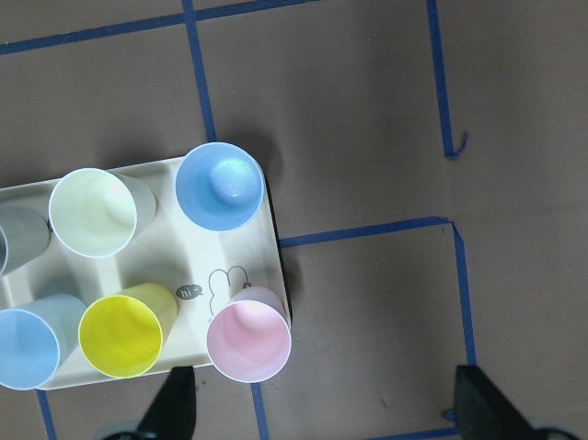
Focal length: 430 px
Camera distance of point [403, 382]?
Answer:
About 471 mm
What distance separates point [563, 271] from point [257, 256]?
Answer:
About 328 mm
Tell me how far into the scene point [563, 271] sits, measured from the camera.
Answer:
About 453 mm
